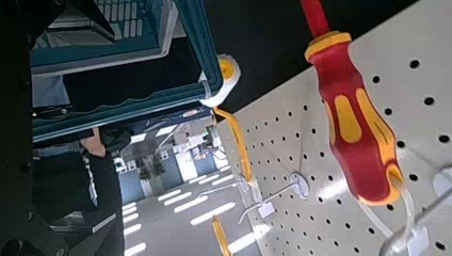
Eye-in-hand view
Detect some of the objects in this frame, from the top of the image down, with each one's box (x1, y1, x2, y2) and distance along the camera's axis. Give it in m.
red and yellow screwdriver: [301, 0, 404, 205], 0.119 m
yellow tool: [213, 108, 253, 185], 0.300 m
metal pegboard hook: [239, 172, 309, 224], 0.313 m
metal pegboard hook: [197, 175, 249, 198], 0.476 m

